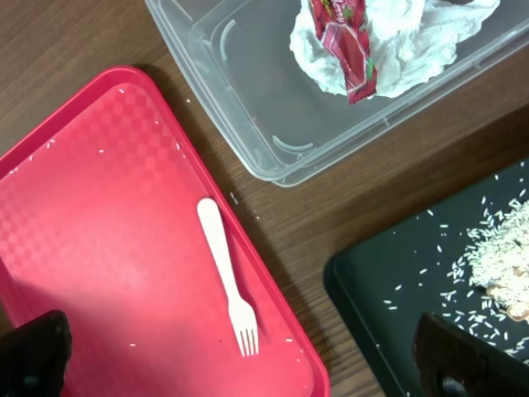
Question for the scene: gripper goes 40 cm ahead in its facing direction — is the red wrapper still beyond it?
Answer: no
What move in the plane at right angles to the fingers makes the tool tip face the red wrapper head-on? (in cm) Number only. Positive means left and down.
Answer: -7.7, -7.2
What's the remaining forward stroke to the white fork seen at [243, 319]? (in cm) Number only.
Answer: 20.3
